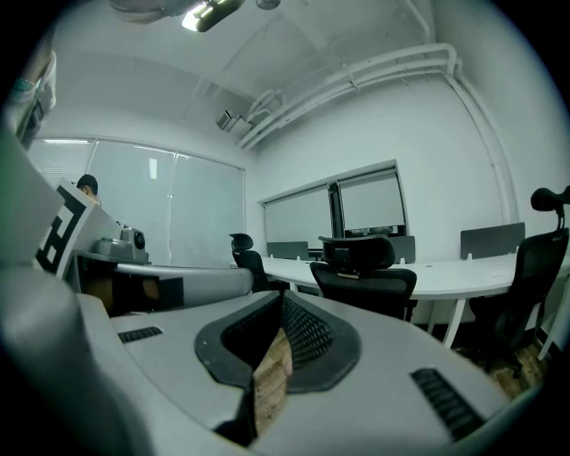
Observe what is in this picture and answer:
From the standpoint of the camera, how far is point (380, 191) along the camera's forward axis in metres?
1.286

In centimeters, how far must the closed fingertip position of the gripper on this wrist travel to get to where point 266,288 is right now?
125.1

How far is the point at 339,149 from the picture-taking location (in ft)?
4.645

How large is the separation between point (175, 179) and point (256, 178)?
4.526 feet

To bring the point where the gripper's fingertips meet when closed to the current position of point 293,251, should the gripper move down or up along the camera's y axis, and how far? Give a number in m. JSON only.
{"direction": "down", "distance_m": 0.301}

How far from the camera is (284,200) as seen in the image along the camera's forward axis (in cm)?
216.9

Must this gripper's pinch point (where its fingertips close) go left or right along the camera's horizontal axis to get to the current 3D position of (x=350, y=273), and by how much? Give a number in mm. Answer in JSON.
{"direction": "right", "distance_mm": 272}

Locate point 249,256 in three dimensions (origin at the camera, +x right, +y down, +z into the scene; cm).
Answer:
(-30.8, 28.1, 115.6)

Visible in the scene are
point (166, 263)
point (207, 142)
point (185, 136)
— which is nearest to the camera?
point (166, 263)

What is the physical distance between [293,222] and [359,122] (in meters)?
1.601

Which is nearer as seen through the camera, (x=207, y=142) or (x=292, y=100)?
(x=292, y=100)

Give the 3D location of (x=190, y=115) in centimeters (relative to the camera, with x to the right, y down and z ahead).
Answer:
(-153.3, -179.1, 154.6)

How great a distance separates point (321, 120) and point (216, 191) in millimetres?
1853

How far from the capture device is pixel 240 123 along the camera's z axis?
6.253 feet

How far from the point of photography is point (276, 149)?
83.92 inches

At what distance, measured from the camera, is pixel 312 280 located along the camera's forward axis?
963 millimetres

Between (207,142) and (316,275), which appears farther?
(207,142)

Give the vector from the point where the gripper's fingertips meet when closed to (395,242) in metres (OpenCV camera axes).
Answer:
(0.996, 0.102, 0.883)

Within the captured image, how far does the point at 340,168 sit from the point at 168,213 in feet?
7.092

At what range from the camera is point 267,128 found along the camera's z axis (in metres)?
1.855

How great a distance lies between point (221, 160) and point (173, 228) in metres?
1.278

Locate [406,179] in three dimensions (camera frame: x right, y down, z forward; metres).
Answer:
(1.139, -0.428, 0.962)

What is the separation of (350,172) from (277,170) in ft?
3.818

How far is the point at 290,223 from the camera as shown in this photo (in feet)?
6.804

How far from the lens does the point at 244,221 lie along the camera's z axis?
86.39 inches

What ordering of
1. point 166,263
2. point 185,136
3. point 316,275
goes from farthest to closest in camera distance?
point 185,136 > point 166,263 > point 316,275

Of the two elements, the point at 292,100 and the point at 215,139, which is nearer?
the point at 292,100
